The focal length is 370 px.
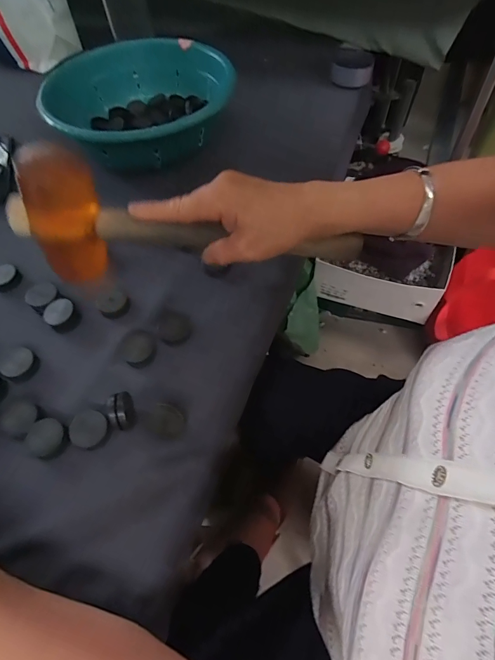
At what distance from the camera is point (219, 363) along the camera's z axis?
14.99 inches

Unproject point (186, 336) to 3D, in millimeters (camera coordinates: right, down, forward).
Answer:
(-64, 7, 389)

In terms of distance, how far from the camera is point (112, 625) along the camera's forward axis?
0.251 m

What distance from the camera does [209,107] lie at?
0.454 meters

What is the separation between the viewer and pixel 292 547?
27.82 inches

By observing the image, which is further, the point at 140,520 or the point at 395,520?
the point at 140,520

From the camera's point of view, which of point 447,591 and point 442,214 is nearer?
point 447,591

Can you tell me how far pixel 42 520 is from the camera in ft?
0.972

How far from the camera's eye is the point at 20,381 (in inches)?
14.53

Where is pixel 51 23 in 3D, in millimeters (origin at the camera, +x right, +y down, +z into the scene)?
(-376, -588, 709)

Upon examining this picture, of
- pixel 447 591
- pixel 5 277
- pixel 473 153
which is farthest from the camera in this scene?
pixel 473 153

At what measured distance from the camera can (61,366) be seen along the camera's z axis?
0.379 meters

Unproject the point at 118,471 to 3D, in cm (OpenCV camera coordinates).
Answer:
(-10.9, 12.0, 31.3)

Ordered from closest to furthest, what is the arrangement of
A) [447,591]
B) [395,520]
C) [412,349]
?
[447,591] < [395,520] < [412,349]

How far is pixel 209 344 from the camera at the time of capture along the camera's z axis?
0.387 m

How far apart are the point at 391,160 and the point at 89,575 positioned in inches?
43.16

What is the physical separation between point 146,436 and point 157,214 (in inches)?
7.53

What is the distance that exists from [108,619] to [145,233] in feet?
0.951

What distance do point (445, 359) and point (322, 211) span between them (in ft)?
0.461

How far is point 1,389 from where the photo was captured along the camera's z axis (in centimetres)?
36.1

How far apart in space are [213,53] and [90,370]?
50.0cm

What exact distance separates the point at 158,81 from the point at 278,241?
504 mm

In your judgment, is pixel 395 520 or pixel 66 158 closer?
pixel 395 520
